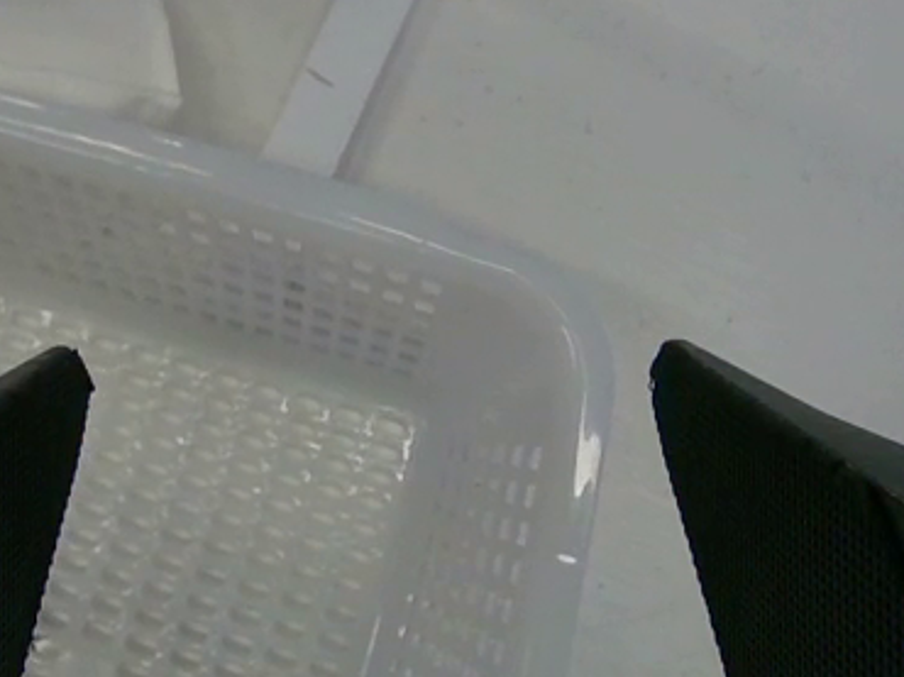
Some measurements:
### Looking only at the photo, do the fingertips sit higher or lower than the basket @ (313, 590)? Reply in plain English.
The fingertips are higher in the photo.

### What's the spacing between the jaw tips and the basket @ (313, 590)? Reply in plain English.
From the fingertips, the distance to the basket comes to 218 millimeters.

